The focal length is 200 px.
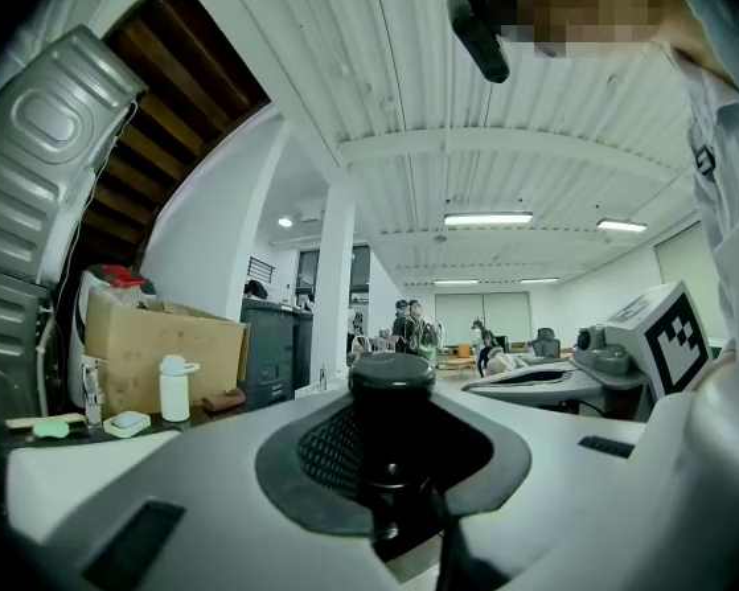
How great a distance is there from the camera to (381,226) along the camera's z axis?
129.34 inches

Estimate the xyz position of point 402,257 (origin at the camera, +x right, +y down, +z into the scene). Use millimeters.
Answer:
(720, -845, 4270)

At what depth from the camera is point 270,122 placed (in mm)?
1249

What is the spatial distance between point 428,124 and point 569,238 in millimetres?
3306

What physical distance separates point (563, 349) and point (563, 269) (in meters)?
2.209

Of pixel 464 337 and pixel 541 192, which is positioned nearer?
pixel 541 192

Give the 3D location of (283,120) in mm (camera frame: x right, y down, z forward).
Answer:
(-693, -1343, 1188)

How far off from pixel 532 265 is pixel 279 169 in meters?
6.396

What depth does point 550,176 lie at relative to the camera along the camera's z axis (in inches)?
62.22

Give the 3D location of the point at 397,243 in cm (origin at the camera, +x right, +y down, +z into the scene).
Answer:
(50.5, -95.3, 356.4)

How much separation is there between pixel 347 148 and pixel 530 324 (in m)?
5.725

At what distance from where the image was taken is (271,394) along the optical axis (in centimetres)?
125.6

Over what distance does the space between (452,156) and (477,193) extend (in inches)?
29.23

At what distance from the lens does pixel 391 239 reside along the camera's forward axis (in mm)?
3503

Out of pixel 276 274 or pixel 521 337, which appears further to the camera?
pixel 276 274

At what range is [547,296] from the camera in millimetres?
4208

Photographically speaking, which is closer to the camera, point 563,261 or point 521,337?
point 563,261

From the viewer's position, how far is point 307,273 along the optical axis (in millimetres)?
6362

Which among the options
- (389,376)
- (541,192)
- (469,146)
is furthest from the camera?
(541,192)

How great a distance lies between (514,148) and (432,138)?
0.746 metres

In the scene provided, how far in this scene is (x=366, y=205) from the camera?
2.574 meters

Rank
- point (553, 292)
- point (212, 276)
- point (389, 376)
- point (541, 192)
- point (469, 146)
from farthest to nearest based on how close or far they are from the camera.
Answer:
point (553, 292) > point (541, 192) > point (469, 146) > point (212, 276) > point (389, 376)

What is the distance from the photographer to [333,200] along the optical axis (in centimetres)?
195.5
